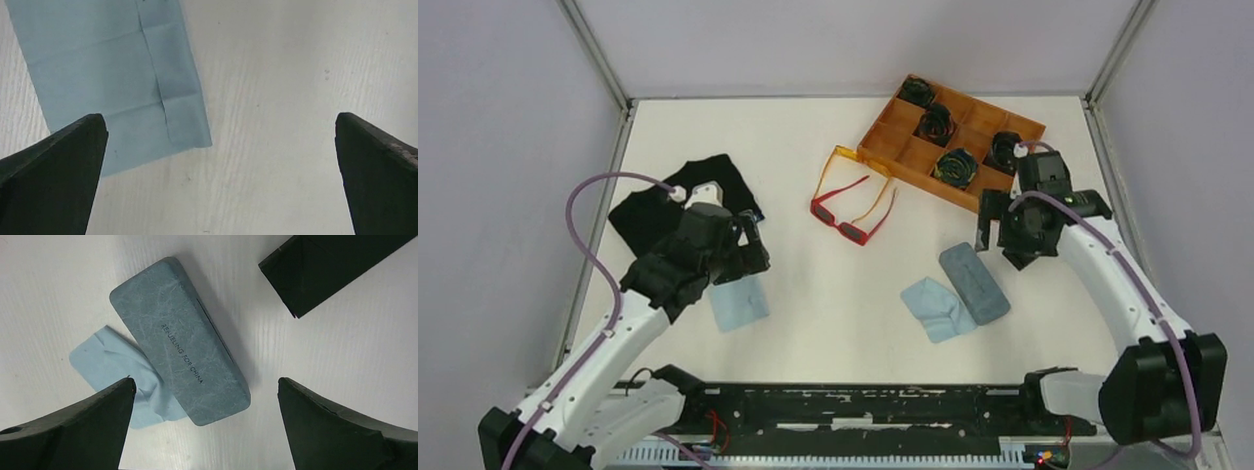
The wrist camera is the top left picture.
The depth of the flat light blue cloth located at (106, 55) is 10.2 inches.
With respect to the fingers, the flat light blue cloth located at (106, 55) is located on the left.
